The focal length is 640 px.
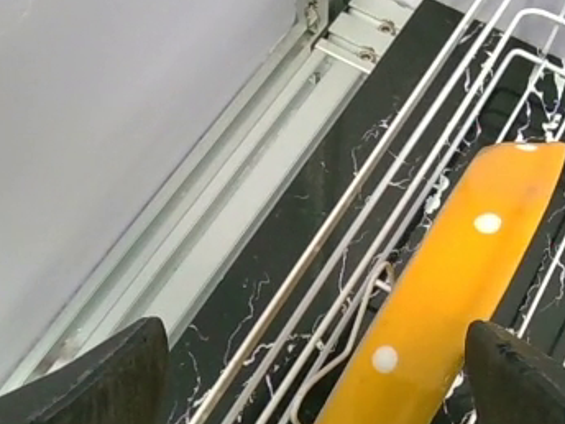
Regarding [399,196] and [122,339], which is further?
[399,196]

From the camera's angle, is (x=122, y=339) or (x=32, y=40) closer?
(x=122, y=339)

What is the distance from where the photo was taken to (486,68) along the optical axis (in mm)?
430

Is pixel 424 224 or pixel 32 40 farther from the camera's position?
pixel 424 224

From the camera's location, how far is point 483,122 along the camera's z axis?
41.6 centimetres

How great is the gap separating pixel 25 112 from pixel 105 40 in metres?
0.056

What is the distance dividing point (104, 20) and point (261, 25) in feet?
0.527

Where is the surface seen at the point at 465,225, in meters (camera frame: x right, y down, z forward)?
(0.050, 0.004, 0.171)

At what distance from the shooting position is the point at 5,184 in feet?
1.046

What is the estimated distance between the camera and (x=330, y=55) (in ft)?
1.554

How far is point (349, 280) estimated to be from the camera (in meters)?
0.371

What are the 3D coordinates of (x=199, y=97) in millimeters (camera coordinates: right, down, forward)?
(-54, -75, 439)

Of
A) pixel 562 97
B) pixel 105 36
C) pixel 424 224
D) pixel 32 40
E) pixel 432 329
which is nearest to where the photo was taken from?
pixel 432 329

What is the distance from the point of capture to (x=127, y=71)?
360 millimetres

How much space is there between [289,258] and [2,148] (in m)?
0.163

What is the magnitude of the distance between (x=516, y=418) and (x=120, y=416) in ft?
0.231

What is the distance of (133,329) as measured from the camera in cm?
13.6

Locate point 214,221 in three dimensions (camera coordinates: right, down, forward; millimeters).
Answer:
(-43, 6, 419)

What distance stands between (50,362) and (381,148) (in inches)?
9.62

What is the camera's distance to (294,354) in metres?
0.352

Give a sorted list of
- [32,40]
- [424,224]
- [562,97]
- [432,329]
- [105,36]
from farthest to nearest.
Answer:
[562,97]
[424,224]
[105,36]
[32,40]
[432,329]

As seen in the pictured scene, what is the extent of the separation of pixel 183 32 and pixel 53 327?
0.646 feet

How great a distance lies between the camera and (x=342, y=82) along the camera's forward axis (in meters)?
0.460
